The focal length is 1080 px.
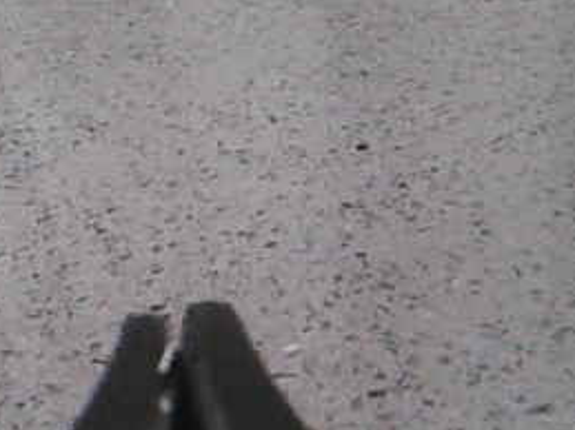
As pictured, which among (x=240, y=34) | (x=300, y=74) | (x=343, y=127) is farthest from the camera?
(x=240, y=34)

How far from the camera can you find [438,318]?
230 millimetres

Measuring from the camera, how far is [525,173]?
0.268 meters

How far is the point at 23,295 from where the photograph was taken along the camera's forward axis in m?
0.244

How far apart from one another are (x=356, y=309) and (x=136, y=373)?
0.139 m

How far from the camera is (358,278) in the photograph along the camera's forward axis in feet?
0.794

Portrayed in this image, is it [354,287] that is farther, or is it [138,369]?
[354,287]

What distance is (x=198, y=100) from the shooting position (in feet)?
1.006

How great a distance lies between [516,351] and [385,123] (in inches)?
3.42

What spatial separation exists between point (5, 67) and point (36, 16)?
0.035 m

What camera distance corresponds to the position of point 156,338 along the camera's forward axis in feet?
0.351

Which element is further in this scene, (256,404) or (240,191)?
(240,191)

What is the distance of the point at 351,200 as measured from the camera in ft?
0.865

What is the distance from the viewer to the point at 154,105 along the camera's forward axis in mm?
306

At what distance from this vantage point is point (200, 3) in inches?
14.06

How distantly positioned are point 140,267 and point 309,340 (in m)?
0.046

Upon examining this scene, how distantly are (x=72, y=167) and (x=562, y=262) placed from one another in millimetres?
124

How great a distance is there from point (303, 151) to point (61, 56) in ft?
0.320

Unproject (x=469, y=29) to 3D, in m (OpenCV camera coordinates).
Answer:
(0.054, -0.056, 0.328)

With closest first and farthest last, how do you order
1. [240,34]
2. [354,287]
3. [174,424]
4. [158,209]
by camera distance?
[174,424] < [354,287] < [158,209] < [240,34]

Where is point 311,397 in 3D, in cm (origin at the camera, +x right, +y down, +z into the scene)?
(0.4, 3.5, 21.6)

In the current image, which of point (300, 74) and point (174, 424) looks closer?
point (174, 424)

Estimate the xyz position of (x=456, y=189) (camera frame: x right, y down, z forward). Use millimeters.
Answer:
(40, -6, 265)
